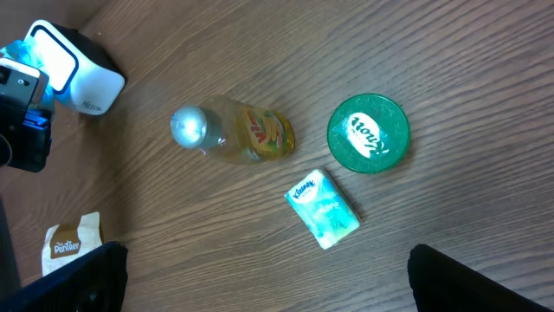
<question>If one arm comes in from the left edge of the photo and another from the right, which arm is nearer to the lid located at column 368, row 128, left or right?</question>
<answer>right</answer>
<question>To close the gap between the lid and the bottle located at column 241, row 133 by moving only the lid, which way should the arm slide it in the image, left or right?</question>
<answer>left</answer>
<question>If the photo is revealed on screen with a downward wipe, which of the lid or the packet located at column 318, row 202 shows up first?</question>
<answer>the lid</answer>
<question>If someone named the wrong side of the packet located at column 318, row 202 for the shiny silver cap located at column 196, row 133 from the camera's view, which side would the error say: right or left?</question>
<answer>right</answer>
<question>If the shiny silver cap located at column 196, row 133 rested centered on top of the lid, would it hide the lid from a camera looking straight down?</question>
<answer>no</answer>
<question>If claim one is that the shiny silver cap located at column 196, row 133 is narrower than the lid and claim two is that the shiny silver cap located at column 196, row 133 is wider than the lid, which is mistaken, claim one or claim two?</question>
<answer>claim two</answer>
